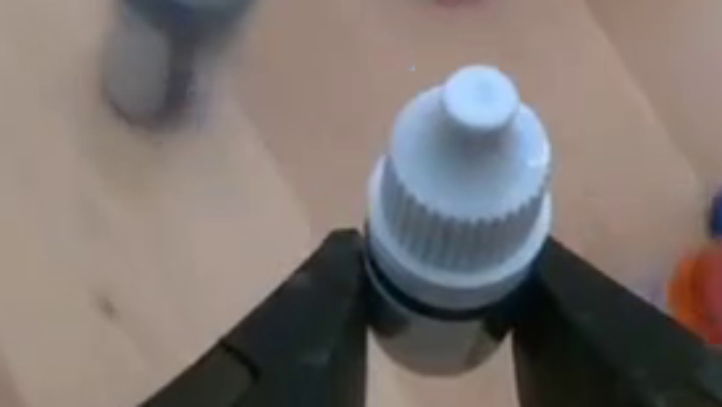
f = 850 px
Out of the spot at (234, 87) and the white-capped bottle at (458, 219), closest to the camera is the white-capped bottle at (458, 219).
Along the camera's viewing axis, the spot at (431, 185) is 3.3 inches out.
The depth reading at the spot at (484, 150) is 3.3 inches.
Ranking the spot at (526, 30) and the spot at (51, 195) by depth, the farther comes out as the spot at (526, 30).
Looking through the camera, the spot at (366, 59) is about 11.3 inches away.
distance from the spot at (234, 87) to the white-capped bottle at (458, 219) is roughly 7.7 inches
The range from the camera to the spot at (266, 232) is 10.3 inches.
